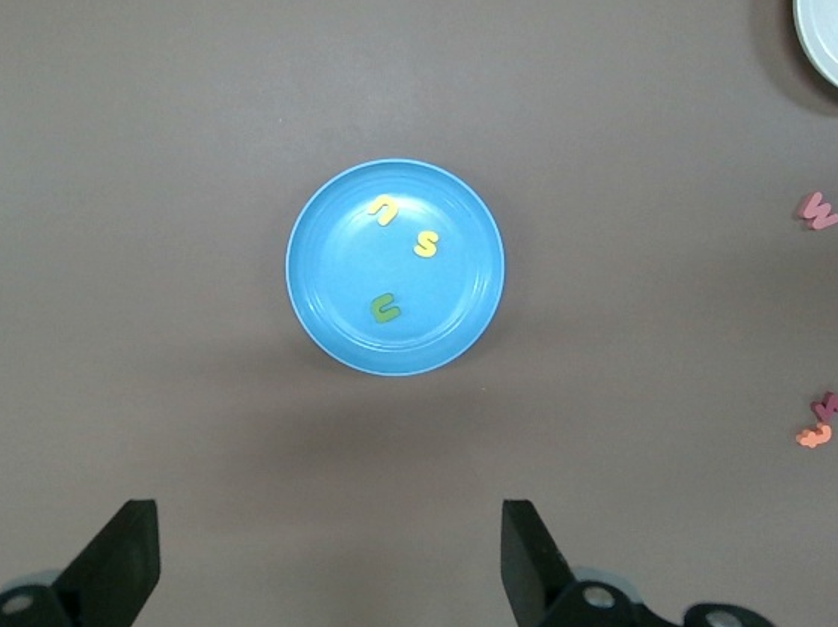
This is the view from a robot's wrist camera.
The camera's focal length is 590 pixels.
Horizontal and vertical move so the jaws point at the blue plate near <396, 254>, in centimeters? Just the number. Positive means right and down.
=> (3.5, -6.3)
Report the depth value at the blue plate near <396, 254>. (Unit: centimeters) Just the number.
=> 54.4
